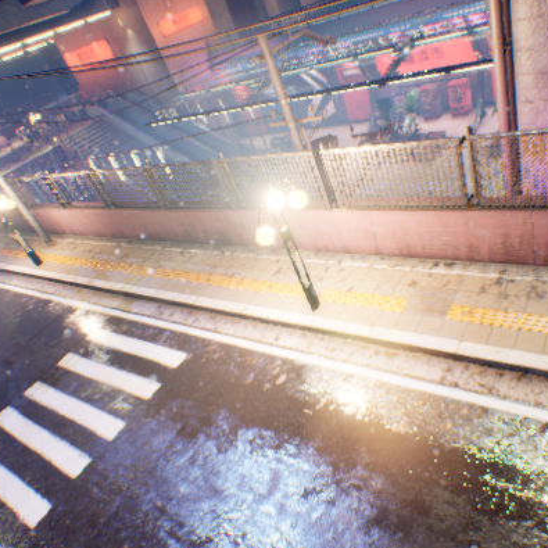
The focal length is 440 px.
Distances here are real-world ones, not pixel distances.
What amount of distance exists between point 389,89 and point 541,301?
90.7ft

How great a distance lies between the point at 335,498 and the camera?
5.25 metres

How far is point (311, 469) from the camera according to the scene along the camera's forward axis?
223 inches

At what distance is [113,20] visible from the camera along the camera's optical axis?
34596 mm

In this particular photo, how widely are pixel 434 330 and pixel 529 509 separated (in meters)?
2.59

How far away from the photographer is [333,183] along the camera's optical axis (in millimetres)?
7803

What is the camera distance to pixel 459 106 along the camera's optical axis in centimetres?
2693

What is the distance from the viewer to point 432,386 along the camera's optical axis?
19.4ft

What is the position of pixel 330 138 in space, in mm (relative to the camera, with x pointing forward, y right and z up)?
(11232, 1496, 3483)

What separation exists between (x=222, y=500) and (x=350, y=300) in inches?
144

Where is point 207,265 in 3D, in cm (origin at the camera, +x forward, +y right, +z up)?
(1061, -151, 20)

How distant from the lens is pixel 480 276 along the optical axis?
6.91 metres

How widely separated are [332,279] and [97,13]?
32.8m

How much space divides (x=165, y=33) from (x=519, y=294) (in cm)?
3523

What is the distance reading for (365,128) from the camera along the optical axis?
31775 millimetres

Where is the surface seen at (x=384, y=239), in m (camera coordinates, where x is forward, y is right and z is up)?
(7.98, 2.06, 0.64)

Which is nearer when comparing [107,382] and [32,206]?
[107,382]

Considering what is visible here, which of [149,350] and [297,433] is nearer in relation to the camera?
[297,433]

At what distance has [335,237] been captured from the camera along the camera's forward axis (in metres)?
8.69

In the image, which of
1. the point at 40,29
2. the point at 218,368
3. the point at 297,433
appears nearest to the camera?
the point at 297,433

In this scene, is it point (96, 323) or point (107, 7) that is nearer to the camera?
point (96, 323)

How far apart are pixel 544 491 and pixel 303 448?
9.40ft

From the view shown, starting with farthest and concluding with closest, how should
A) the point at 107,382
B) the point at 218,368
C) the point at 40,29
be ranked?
1. the point at 40,29
2. the point at 107,382
3. the point at 218,368
